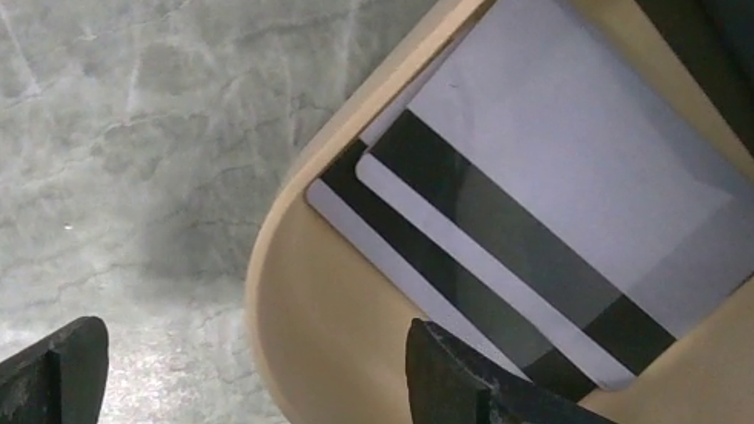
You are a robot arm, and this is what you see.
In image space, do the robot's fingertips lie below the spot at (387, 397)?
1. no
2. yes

1.

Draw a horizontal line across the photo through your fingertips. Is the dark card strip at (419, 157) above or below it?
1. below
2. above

2.

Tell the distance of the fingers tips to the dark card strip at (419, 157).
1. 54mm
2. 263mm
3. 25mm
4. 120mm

1.

